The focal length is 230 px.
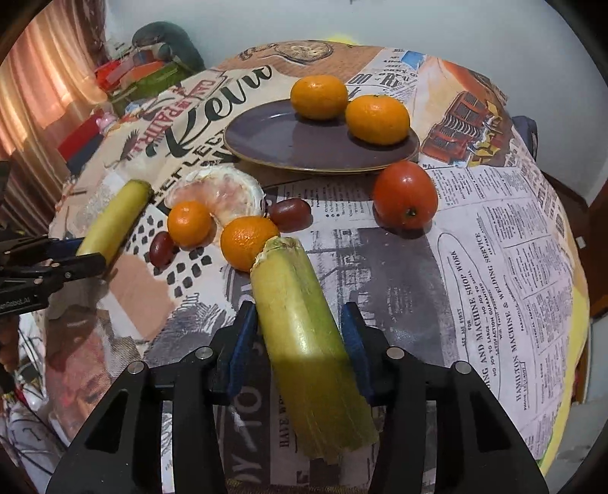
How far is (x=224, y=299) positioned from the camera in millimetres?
136

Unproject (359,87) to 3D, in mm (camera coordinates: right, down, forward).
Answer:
(99, -259, 295)

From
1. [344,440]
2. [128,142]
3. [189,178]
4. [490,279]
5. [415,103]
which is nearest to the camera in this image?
[344,440]

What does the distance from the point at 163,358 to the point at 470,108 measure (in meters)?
0.468

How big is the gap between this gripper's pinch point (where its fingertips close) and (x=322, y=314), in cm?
2.9

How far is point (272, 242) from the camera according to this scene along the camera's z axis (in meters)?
0.123

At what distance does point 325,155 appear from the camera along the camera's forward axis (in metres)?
0.199

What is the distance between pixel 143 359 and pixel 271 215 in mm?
130

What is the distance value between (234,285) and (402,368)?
4.16 inches

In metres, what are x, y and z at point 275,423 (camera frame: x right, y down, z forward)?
(-0.011, 0.089, 0.098)

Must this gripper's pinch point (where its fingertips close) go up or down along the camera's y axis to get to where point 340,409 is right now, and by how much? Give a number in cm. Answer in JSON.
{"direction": "down", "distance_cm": 2.7}

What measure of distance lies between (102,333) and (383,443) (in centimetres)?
18.2

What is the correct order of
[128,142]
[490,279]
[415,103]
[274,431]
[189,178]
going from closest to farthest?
[274,431] < [490,279] < [189,178] < [415,103] < [128,142]

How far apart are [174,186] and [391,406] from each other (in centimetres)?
22.6

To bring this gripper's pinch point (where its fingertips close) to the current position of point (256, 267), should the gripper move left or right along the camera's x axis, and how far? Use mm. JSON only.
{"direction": "left", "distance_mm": 22}

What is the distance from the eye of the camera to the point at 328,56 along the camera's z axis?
14.55 inches

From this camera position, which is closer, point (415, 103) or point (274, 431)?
point (274, 431)

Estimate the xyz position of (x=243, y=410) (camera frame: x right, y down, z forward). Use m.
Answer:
(-0.028, 0.084, 0.102)

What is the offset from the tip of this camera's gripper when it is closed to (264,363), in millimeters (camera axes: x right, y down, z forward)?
(-18, 23, -14)

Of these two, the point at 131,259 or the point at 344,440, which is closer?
the point at 344,440

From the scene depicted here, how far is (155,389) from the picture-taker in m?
0.060

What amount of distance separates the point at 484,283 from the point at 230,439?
183 millimetres

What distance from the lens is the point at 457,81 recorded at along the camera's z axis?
26.2 cm

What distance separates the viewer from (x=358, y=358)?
81 mm

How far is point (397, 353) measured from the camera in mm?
74

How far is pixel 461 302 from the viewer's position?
0.393 ft

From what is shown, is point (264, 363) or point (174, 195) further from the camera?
point (174, 195)
